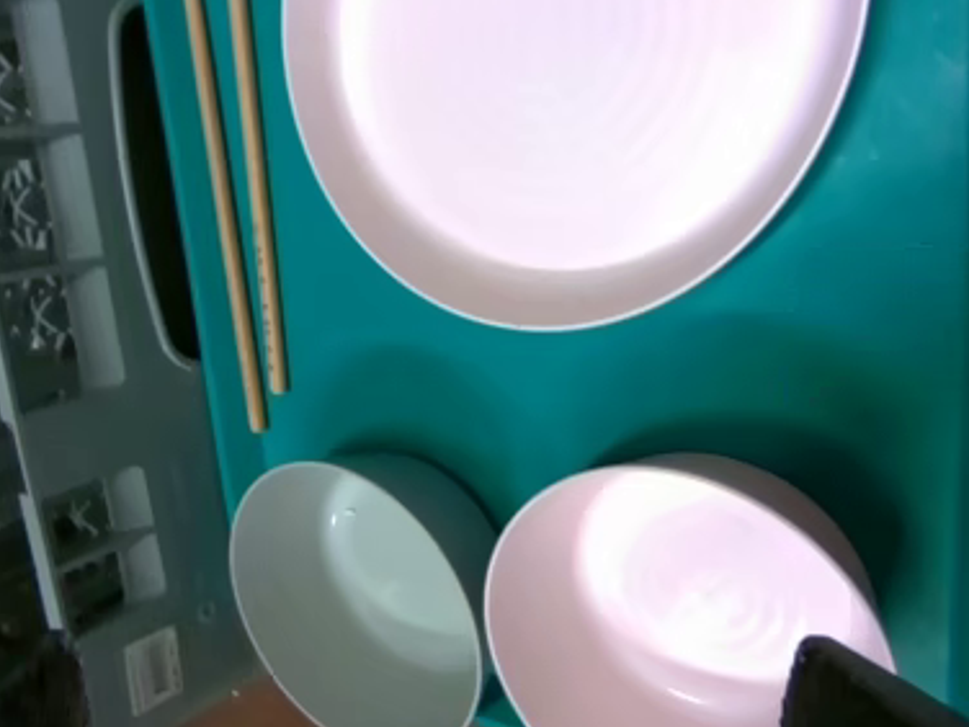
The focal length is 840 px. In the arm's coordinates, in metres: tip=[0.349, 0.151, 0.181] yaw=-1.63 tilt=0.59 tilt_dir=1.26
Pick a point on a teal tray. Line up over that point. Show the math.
Teal tray: pixel (836, 364)
Where the gripper would land: (781, 342)
Error right in the image ≈ 0.016 m
Error up in the image ≈ -0.004 m
Image right, in the arm's axes = (cos(yaw), sin(yaw)) = (cos(-1.63), sin(-1.63)) = (-0.059, -0.998)
Image up, in the arm's axes = (-sin(yaw), cos(yaw)) = (0.998, -0.059)
Move = error right × image right + error up × image up = 0.016 × (-0.059, -0.998) + (-0.004) × (0.998, -0.059) = (-0.005, -0.016) m
Target = tip + move = (0.349, 0.151) + (-0.005, -0.016) = (0.344, 0.135) m
Distance to move = √((-0.005)² + (-0.016)²) = 0.017 m
Lined up before moving (within 0.02 m)? 0.017 < 0.02, so yes
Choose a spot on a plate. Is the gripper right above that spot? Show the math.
Plate: pixel (568, 70)
Where the gripper would land: (781, 342)
Error right in the image ≈ -0.071 m
Error up in the image ≈ 0.077 m
Image right, in the arm's axes = (cos(yaw), sin(yaw)) = (cos(-1.63), sin(-1.63)) = (-0.059, -0.998)
Image up, in the arm's axes = (-sin(yaw), cos(yaw)) = (0.998, -0.059)
Move = error right × image right + error up × image up = -0.071 × (-0.059, -0.998) + 0.077 × (0.998, -0.059) = (0.081, 0.066) m
Target = tip + move = (0.349, 0.151) + (0.081, 0.066) = (0.430, 0.217) m
Distance to move = √(0.081² + 0.066²) = 0.104 m
Lined up (within 0.02 m)? 0.104 ≥ 0.02, so no
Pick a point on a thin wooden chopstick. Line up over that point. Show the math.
Thin wooden chopstick: pixel (212, 122)
Where the gripper would land: (781, 342)
Error right in the image ≈ -0.229 m
Error up in the image ≈ 0.062 m
Image right, in the arm's axes = (cos(yaw), sin(yaw)) = (cos(-1.63), sin(-1.63)) = (-0.059, -0.998)
Image up, in the arm's axes = (-sin(yaw), cos(yaw)) = (0.998, -0.059)
Move = error right × image right + error up × image up = -0.229 × (-0.059, -0.998) + 0.062 × (0.998, -0.059) = (0.075, 0.225) m
Target = tip + move = (0.349, 0.151) + (0.075, 0.225) = (0.424, 0.376) m
Distance to move = √(0.075² + 0.225²) = 0.237 m
Lined up before moving (within 0.02 m)? 0.237 ≥ 0.02, so no
